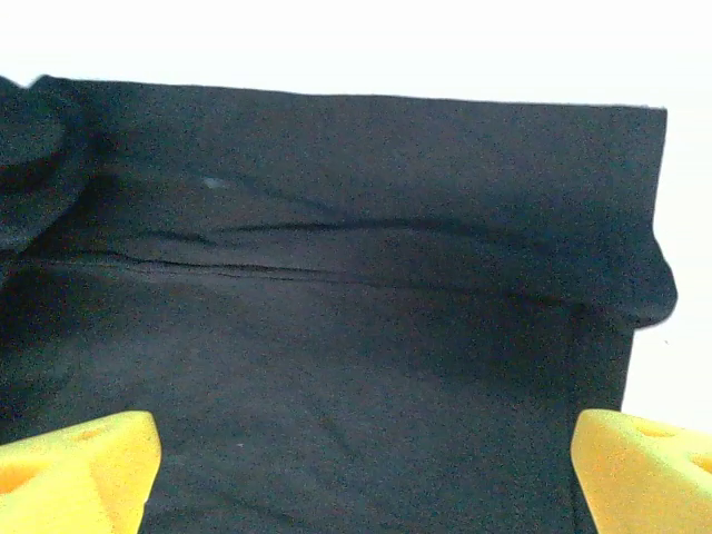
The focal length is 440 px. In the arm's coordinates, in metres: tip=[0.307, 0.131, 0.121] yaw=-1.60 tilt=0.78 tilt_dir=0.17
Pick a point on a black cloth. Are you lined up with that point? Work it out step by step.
Black cloth: pixel (364, 303)
Spot straight below the gripper: (410, 419)
Error right in the image ≈ -0.021 m
Error up in the image ≈ 0.054 m
Image right, in the arm's axes = (cos(yaw), sin(yaw)) = (cos(-1.60), sin(-1.60)) = (-0.029, -1.000)
Image up, in the arm's axes = (-sin(yaw), cos(yaw)) = (1.000, -0.029)
Move = error right × image right + error up × image up = -0.021 × (-0.029, -1.000) + 0.054 × (1.000, -0.029) = (0.055, 0.019) m
Target = tip + move = (0.307, 0.131) + (0.055, 0.019) = (0.362, 0.150) m
Distance to move = √(0.055² + 0.019²) = 0.058 m
Lined up (within 0.02 m)? 0.058 ≥ 0.02, so no
